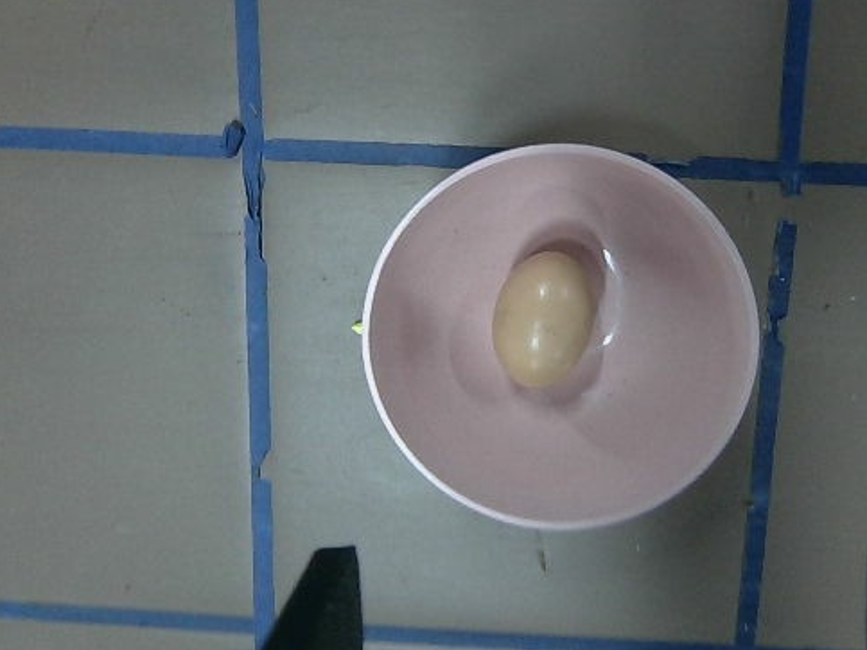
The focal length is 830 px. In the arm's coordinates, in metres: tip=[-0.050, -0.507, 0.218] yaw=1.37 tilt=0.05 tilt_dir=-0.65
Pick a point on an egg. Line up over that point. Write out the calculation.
Egg: pixel (544, 307)
Going straight down, the gripper lands at: (585, 334)
Gap right in the picture ≈ -0.016 m
Gap up in the picture ≈ 0.013 m
Picture right, in the arm's axes = (cos(yaw), sin(yaw)) = (cos(1.37), sin(1.37)) = (0.199, 0.980)
Picture up, in the arm's axes = (-sin(yaw), cos(yaw)) = (-0.980, 0.199)
Move = gap right × picture right + gap up × picture up = -0.016 × (0.199, 0.980) + 0.013 × (-0.980, 0.199) = (-0.016, -0.013) m
Target = tip + move = (-0.050, -0.507) + (-0.016, -0.013) = (-0.066, -0.520) m
Length of the move = √((-0.016)² + (-0.013)²) = 0.021 m
Lined up to begin with (within 0.02 m)? 0.021 ≥ 0.02, so no
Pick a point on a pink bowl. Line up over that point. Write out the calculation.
Pink bowl: pixel (587, 451)
Going straight down, the gripper lands at: (585, 334)
Gap right in the picture ≈ 0.000 m
Gap up in the picture ≈ -0.049 m
Picture right, in the arm's axes = (cos(yaw), sin(yaw)) = (cos(1.37), sin(1.37)) = (0.199, 0.980)
Picture up, in the arm's axes = (-sin(yaw), cos(yaw)) = (-0.980, 0.199)
Move = gap right × picture right + gap up × picture up = 0.000 × (0.199, 0.980) + (-0.049) × (-0.980, 0.199) = (0.048, -0.010) m
Target = tip + move = (-0.050, -0.507) + (0.048, -0.010) = (-0.002, -0.517) m
Length of the move = √(0.048² + (-0.010)²) = 0.049 m
Lined up to begin with (within 0.02 m)? 0.049 ≥ 0.02, so no
